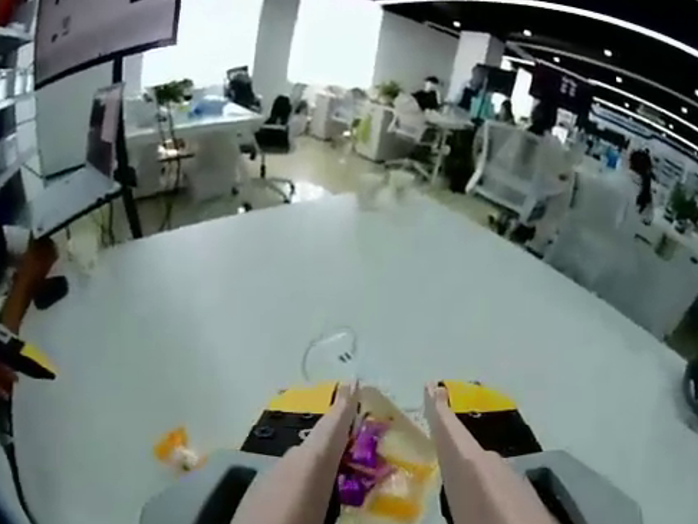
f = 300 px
Q1. How far does pixel [184, 310] lie from the point of view of this shot?
A) 0.5 m
B) 0.2 m
A1. A)

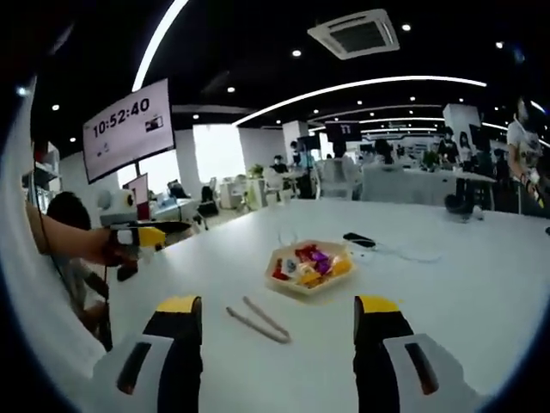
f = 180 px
Q2. How far does pixel [387, 115] lie from the point of view of this shot?
A) 2.3 m
B) 1.1 m
C) 10.0 m
D) 4.8 m
A2. D)

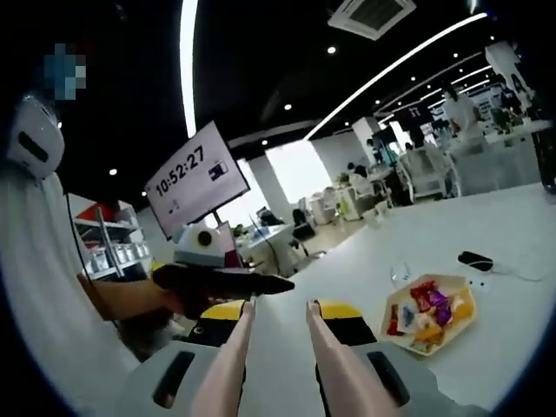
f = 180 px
Q3. How far does pixel [240, 189] lie from the point of view of this shot?
A) 1.3 m
B) 2.3 m
C) 0.7 m
A3. C)

